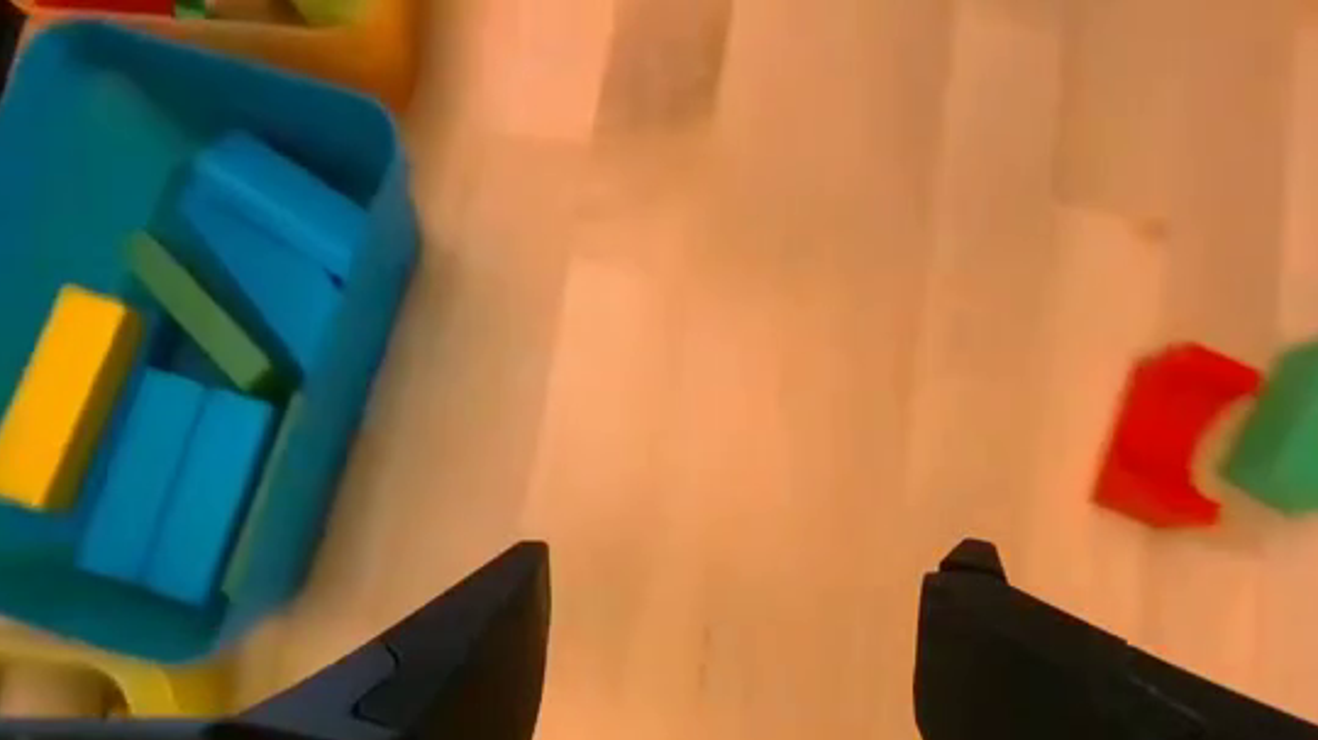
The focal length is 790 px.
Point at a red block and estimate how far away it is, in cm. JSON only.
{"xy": [1192, 379], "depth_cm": 28.2}
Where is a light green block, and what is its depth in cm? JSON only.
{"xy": [242, 362], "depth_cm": 27.8}
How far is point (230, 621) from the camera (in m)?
0.235
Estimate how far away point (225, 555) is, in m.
0.279
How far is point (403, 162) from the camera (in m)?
0.255
